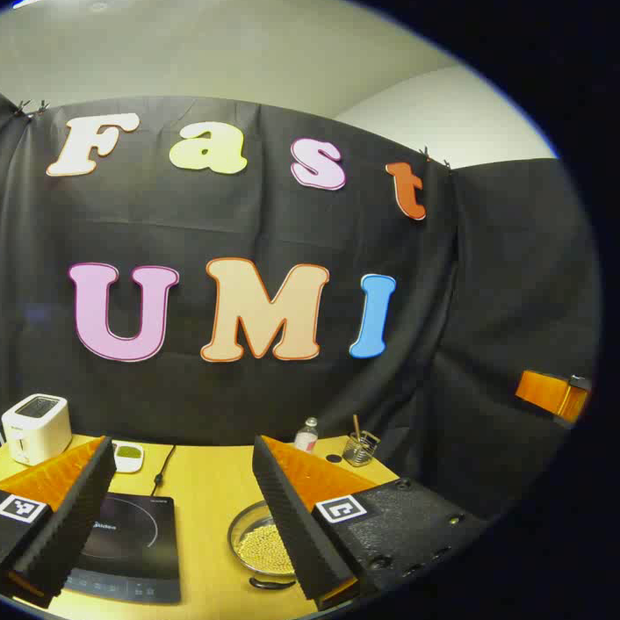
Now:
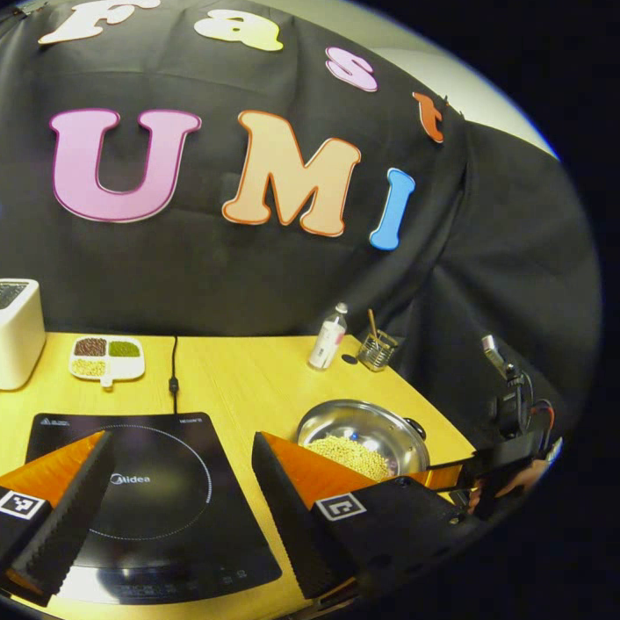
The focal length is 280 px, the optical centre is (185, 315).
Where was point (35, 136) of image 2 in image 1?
[58, 279]
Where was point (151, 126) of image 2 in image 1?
[141, 283]
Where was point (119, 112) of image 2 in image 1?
[117, 268]
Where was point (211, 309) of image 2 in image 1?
[202, 425]
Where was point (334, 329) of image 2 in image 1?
[305, 439]
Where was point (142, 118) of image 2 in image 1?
[134, 275]
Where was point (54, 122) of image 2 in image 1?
[71, 272]
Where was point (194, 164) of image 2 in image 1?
[177, 312]
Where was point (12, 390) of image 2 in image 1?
hidden
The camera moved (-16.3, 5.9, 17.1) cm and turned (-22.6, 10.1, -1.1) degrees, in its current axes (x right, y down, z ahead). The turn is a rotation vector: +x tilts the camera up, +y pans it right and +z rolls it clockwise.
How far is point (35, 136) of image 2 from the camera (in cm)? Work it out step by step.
In image 1: (58, 279)
Lens distortion: too large to triangulate
Depth ≈ 43.4 cm
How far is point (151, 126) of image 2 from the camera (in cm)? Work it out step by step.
In image 1: (141, 283)
Lens distortion: too large to triangulate
Depth ≈ 46.0 cm
